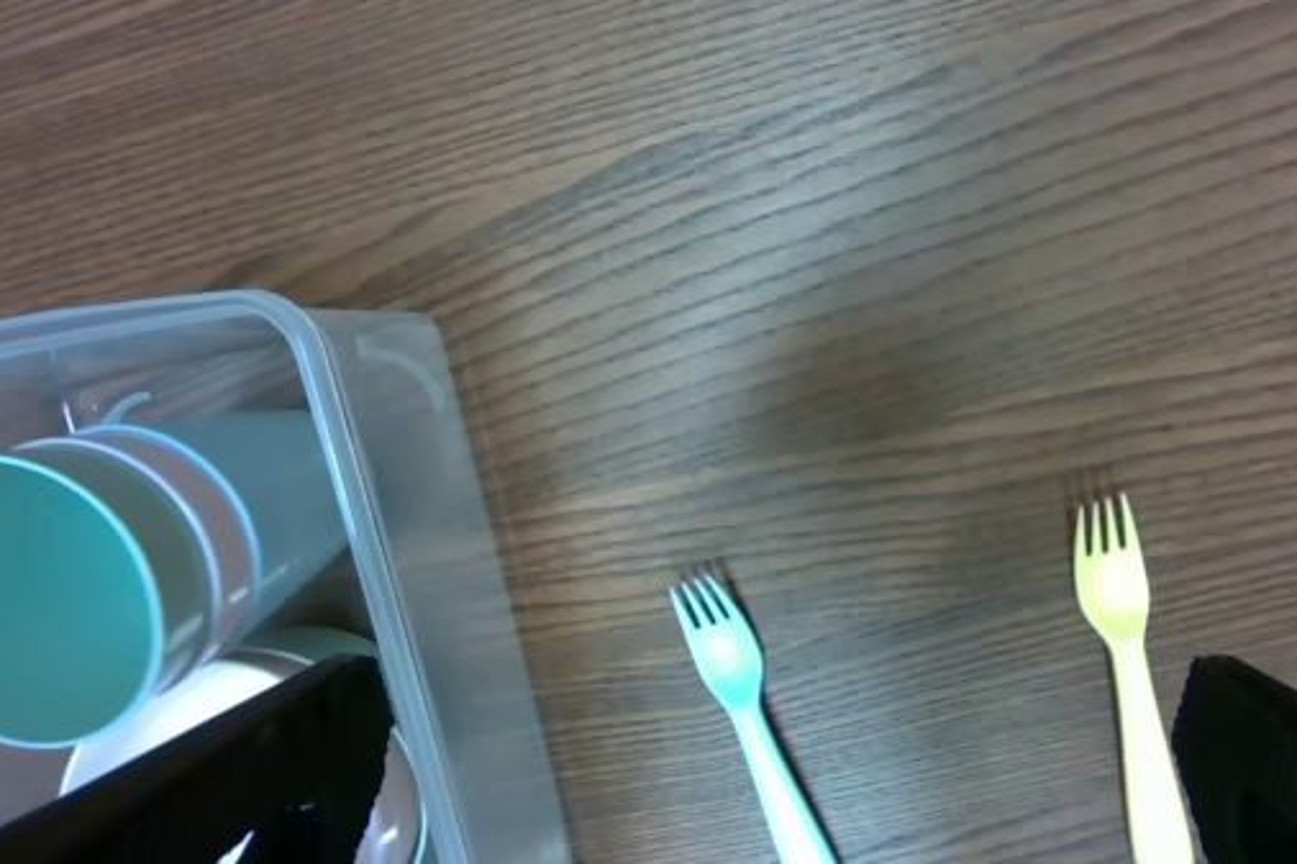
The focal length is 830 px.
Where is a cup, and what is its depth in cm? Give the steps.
Pixel: (67, 631)
Edge pixels: (75, 480), (75, 742)
Span in pixels = 742 - 480 = 262 px
Actual span ≈ 6.7 cm
Depth = focal length * actual span / span in pixels = 830 * 6.7 / 262 = 21.2 cm
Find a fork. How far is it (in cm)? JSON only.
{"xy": [729, 657], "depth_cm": 31.4}
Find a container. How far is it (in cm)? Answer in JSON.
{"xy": [393, 432], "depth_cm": 25.5}
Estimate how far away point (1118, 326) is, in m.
0.292
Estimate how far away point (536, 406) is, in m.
0.312
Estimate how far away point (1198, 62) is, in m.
0.277
